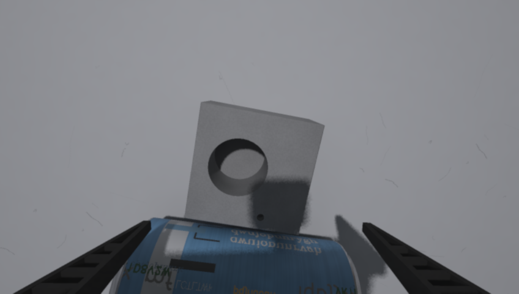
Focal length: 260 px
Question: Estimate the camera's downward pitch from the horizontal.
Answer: 78°.

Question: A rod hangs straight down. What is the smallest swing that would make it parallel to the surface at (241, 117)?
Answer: 90°.

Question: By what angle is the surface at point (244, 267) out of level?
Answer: 56°.

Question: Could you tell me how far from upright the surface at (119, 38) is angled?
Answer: 90°.

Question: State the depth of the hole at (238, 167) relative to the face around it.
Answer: 28 millimetres.

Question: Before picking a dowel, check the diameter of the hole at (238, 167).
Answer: 31 millimetres.

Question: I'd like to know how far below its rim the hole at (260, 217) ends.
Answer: 4 millimetres.

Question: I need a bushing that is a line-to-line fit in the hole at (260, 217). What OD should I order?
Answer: 4 millimetres.

